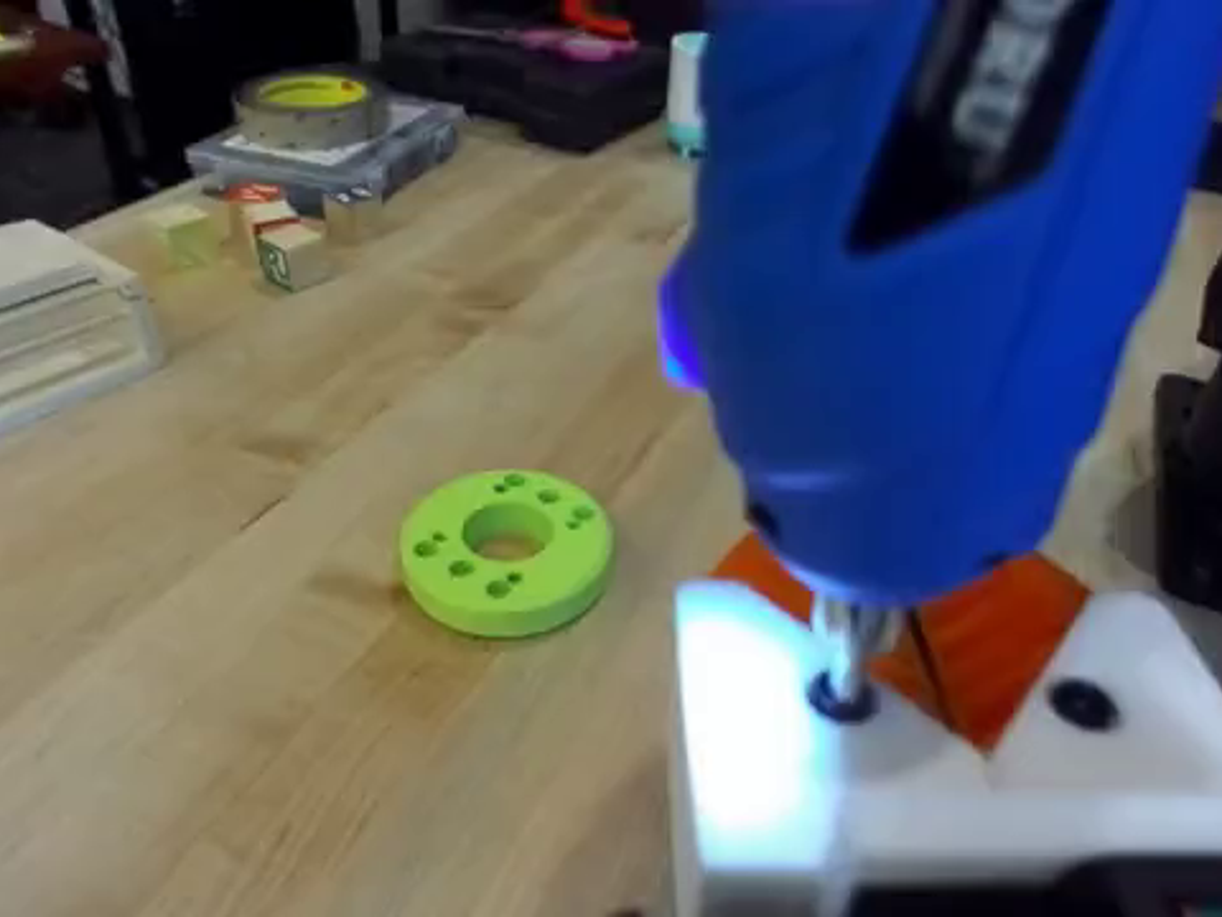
Question: How wide does the lime-green disc measure?
Answer: ~85 mm

